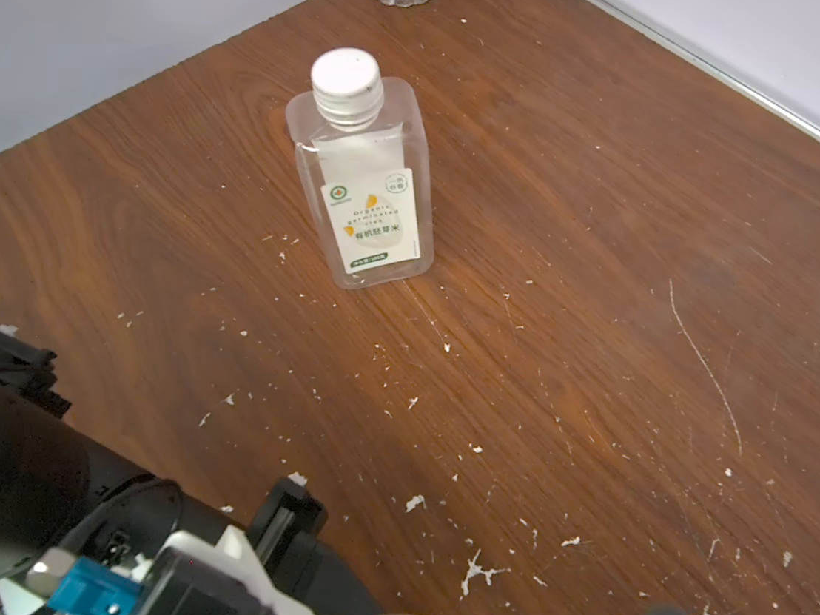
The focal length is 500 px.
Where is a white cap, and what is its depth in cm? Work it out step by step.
Position in the image: (347, 82)
Endpoints: (341, 48), (354, 129)
Size in pixels = sqrt((354 - 341)**2 + (129 - 48)**2) = 82 px
True size ~ 4.6 cm
Depth = focal length * true size / size in pixels = 500 * 4.6 / 82 = 28.0 cm
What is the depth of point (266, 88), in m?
0.537
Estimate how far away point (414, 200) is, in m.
0.345
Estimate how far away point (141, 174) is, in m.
0.475
